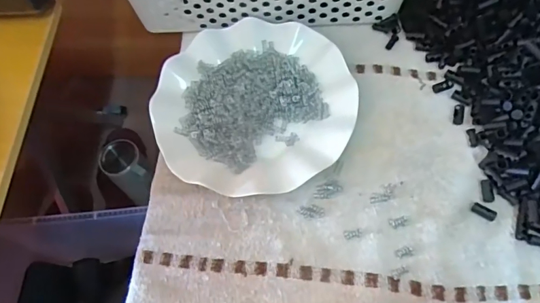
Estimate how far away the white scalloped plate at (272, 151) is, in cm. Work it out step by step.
Endpoints: (148, 106), (358, 106)
Physical size ≈ 19.7 cm
Size in the image = 358 - 148 = 210 px
Focal length ≈ 440 px
Depth = focal length × physical size / size in the image = 440 × 19.7 / 210 = 41.3 cm
